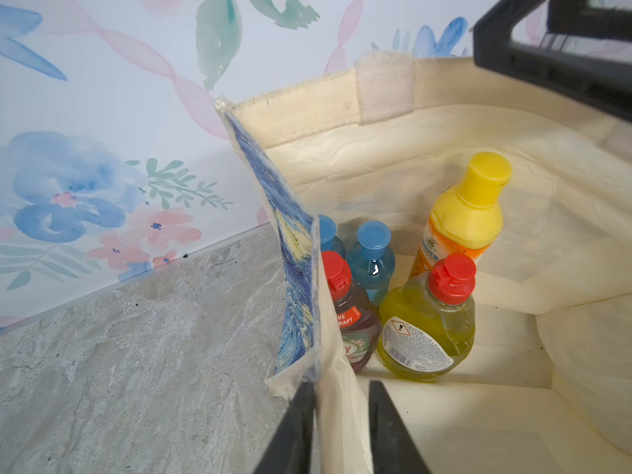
From the camera's view, to sweep the red cap at x=451, y=274 away from the gripper, do you sweep to the right? -> yes
Coming at the red cap at x=451, y=274 from the side opposite the gripper: is that from the right or left in the image? -> right
To slide the bag at x=607, y=255 toward the centre of the photo, which side of it should I push, right or left? -> right
